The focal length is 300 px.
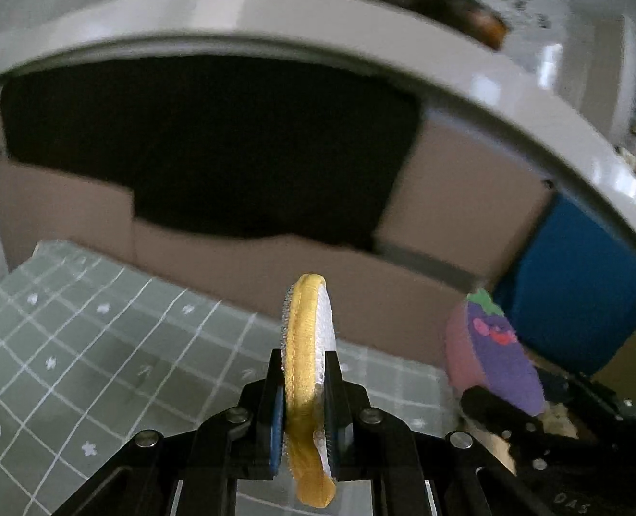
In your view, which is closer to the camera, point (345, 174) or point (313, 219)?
point (345, 174)

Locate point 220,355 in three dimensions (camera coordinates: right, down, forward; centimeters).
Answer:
(-9.9, 9.8, 27.6)

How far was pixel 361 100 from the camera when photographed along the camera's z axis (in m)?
0.220

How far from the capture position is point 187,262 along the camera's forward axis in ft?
1.094

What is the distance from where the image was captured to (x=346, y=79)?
0.714 feet

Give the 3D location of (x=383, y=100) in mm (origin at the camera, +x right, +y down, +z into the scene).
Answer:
(56, -132, 219)

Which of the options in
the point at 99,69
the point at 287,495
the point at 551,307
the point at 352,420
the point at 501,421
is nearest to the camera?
the point at 352,420

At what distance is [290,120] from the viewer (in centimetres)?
23.2

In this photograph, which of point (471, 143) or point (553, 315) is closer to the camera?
point (471, 143)

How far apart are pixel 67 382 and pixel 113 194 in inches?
9.19

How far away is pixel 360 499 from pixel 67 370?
288mm

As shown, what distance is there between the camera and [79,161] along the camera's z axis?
0.911 ft

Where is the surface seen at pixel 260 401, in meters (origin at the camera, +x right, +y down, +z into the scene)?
(-0.017, 0.042, 0.079)

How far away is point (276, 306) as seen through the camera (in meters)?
0.344

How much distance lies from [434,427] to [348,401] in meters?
0.264

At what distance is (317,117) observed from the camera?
229 millimetres

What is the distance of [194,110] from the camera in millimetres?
235

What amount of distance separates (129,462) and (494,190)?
1.042 feet

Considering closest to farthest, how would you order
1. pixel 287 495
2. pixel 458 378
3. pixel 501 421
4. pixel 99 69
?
1. pixel 501 421
2. pixel 458 378
3. pixel 287 495
4. pixel 99 69

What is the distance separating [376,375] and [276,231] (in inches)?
7.67

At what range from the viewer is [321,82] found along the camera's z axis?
0.715 ft

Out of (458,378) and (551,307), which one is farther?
(551,307)

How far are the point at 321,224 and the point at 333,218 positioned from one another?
0.045 feet
